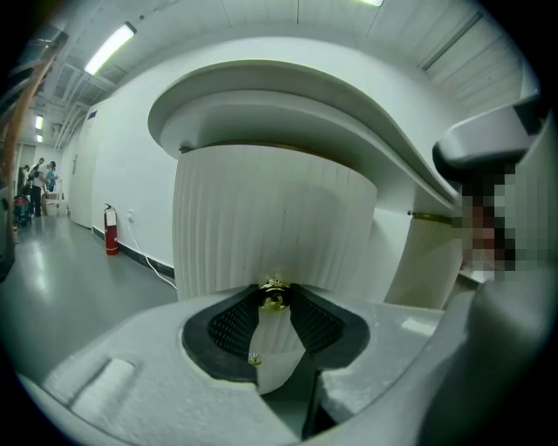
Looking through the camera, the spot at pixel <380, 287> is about 67.2 centimetres away.
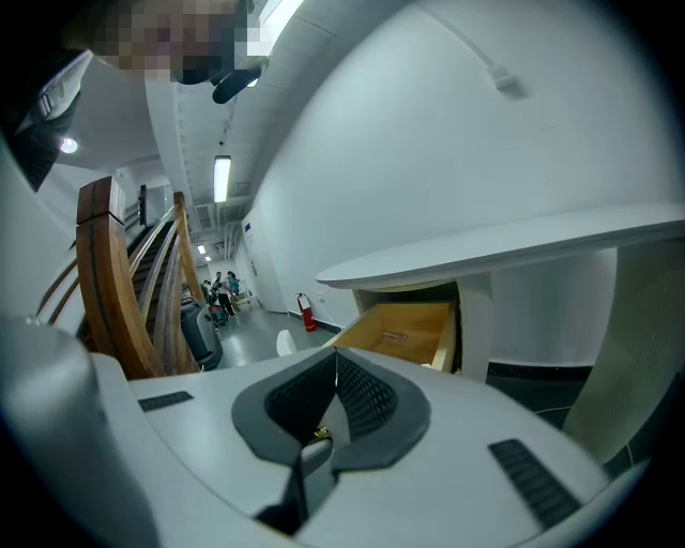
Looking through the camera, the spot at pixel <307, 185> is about 131.7 centimetres away.
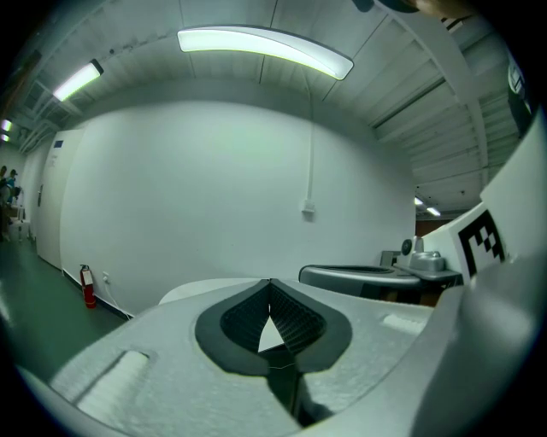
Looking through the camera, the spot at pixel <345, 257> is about 107.2 centimetres away.
